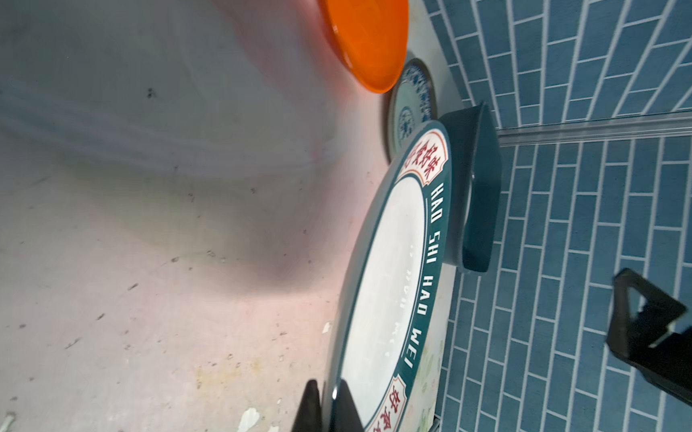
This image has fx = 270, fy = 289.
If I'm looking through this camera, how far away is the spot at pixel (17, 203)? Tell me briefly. I'd estimate 9.3 centimeters.
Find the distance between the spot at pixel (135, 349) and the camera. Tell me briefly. I'd say 12.7 centimeters.
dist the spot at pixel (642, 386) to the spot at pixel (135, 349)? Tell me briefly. approx 85.3 centimeters
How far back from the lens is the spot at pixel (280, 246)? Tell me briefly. About 20.6 centimeters.
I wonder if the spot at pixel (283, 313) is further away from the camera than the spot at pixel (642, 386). no
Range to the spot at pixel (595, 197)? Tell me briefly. 65.7 centimeters.
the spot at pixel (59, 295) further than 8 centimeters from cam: yes
